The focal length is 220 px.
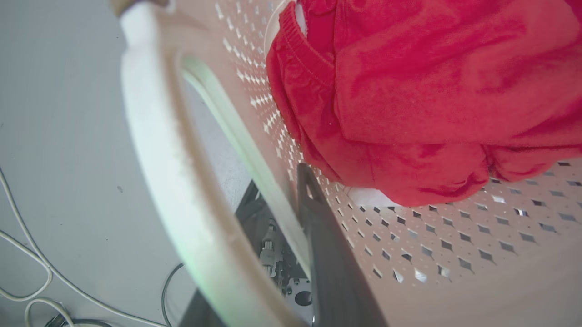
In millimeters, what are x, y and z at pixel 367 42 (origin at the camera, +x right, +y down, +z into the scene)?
(56, -83, 162)

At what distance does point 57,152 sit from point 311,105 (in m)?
0.518

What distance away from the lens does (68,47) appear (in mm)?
362

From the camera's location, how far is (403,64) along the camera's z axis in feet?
0.518

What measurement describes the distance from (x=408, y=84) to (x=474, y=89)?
0.135 feet

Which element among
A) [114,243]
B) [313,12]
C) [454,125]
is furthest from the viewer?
[114,243]

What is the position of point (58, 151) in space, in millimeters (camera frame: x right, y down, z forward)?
(-444, -10, 408)

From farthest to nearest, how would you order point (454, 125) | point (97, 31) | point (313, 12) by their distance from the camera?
point (97, 31) → point (313, 12) → point (454, 125)

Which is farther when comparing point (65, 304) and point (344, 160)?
point (65, 304)

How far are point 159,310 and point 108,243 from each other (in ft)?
0.612

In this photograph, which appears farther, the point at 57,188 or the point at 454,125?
the point at 57,188

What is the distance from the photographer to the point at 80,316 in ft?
1.601

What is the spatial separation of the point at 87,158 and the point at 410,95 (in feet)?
1.762

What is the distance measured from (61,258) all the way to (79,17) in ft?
1.618

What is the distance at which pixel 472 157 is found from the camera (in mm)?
160

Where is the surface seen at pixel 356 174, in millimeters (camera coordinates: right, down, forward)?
(57, 15, 192)

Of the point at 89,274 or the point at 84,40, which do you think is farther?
the point at 89,274

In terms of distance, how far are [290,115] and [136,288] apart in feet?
1.776

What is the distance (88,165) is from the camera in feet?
1.358

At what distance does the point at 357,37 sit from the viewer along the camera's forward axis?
17.2 centimetres

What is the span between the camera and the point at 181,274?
17.49 inches

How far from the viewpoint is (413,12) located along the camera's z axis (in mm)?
157

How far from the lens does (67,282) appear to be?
1.558 ft
